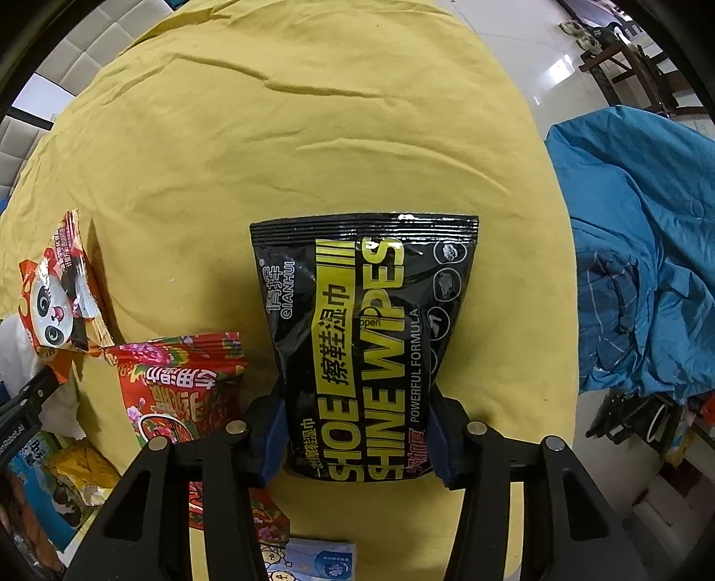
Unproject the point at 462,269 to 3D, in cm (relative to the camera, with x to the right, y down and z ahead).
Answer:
(3.2, -1.0, 7.7)

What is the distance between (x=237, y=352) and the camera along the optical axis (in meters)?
0.104

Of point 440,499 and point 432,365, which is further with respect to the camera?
point 440,499

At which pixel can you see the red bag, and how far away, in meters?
[188,389], 0.094 meters

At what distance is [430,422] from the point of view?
0.269ft

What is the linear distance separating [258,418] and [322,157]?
0.098 metres

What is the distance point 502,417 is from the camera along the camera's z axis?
11.2 cm

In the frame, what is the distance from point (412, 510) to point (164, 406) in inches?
5.48

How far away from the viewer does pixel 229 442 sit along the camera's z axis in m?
0.063

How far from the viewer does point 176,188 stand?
0.097 metres

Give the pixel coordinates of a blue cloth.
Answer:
(639, 250)

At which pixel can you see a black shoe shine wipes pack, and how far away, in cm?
(364,340), 8.1 cm

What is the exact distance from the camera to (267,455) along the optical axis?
64mm

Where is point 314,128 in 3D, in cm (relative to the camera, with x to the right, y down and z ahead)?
(-1.7, -7.2, 9.7)

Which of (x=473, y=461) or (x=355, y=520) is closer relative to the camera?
(x=473, y=461)

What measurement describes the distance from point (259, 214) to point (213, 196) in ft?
0.075

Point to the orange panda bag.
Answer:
[58,291]

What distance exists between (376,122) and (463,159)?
4.0 cm

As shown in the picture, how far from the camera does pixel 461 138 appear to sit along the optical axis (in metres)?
0.097

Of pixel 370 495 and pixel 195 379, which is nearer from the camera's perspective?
pixel 195 379

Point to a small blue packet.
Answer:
[313, 559]

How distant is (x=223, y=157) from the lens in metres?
0.098
